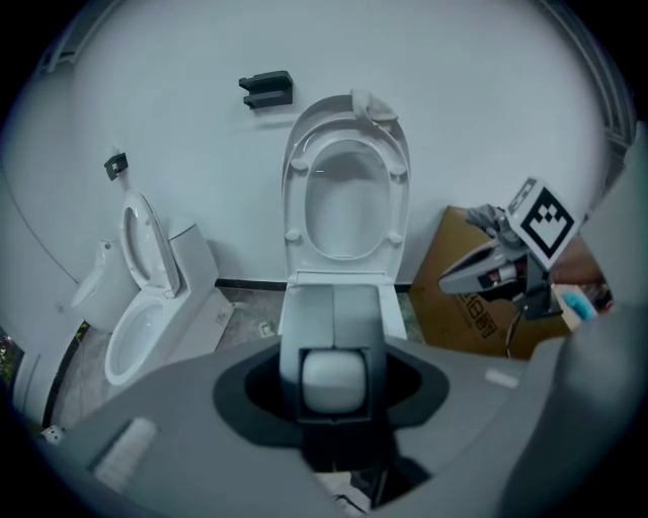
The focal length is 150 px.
Query: Estimate the distance that separates the surface at [258, 127] and the surface at [391, 157].
Result: 20.7 inches
Query: How far away from the viewer does the surface at [384, 380] sit?
Result: 2.6 inches
Query: So how far away from us is the surface at [258, 127] in this picture?
Result: 18.4 inches
